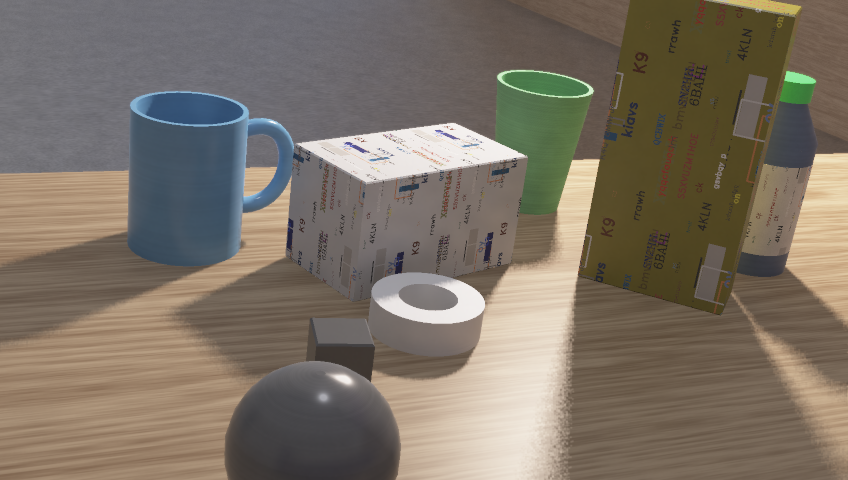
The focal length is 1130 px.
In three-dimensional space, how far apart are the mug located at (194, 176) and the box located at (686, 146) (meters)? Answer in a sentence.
The distance of the mug located at (194, 176) from the box located at (686, 146) is about 0.277 m.
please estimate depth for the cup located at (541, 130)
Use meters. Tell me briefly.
The cup located at (541, 130) sits 0.752 m from the camera.
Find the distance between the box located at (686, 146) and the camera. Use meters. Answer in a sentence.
Judging by eye, the box located at (686, 146) is 0.641 m from the camera.
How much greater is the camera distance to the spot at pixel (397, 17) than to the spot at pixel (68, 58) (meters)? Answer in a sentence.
The camera's distance to the spot at pixel (397, 17) is greater than its distance to the spot at pixel (68, 58) by 1.099 m.
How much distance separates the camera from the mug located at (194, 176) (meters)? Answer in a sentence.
The distance between the camera and the mug located at (194, 176) comes out to 0.619 m.
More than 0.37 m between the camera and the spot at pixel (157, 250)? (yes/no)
Yes.
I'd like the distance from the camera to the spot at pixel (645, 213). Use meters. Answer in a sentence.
Looking through the camera, the spot at pixel (645, 213) is about 0.663 m away.
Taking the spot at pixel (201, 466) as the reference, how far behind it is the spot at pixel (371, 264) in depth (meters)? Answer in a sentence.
The spot at pixel (371, 264) is farther from the camera than the spot at pixel (201, 466) by 0.155 m.
